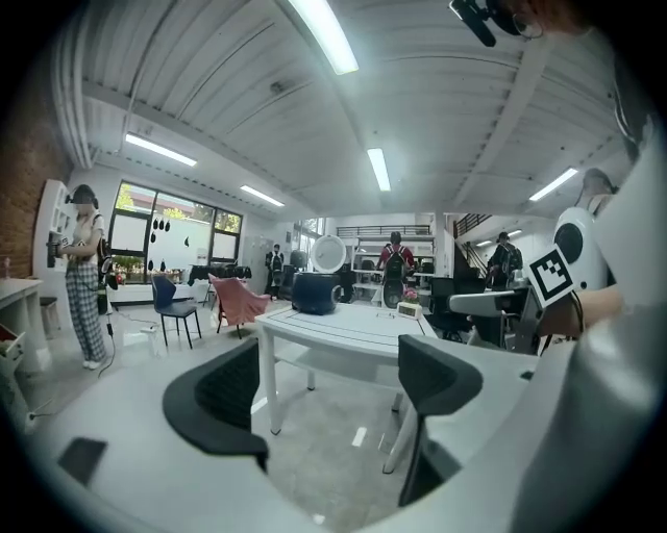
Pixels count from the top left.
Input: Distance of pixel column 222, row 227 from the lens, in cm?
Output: The depth is 393.6 centimetres.
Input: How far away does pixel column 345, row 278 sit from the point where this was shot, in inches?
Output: Depth: 123.0 inches.
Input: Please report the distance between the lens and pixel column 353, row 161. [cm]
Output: Depth: 238.2 centimetres.
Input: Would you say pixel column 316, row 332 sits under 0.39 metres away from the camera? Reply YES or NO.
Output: NO
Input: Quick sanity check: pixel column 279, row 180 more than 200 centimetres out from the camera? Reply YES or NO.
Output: YES
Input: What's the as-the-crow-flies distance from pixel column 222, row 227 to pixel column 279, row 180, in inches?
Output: The distance is about 90.5 inches.
